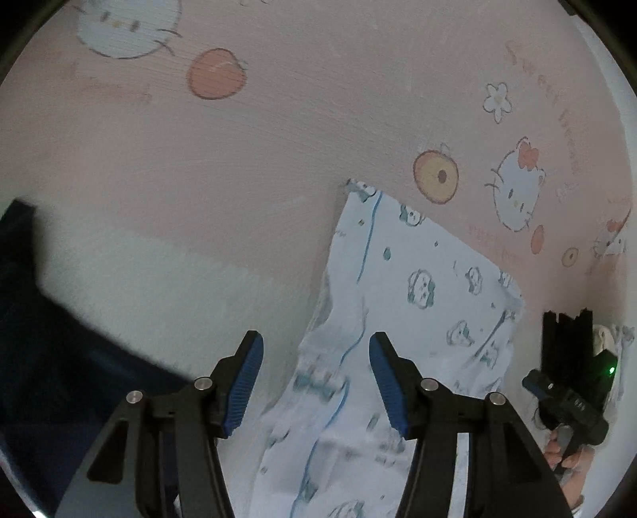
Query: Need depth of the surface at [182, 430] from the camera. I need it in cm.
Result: 5
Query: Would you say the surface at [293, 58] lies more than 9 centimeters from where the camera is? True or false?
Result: true
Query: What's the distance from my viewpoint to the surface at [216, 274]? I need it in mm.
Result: 191
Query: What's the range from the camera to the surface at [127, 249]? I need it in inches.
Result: 7
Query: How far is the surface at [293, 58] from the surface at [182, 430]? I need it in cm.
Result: 26
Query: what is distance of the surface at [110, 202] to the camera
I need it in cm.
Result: 16
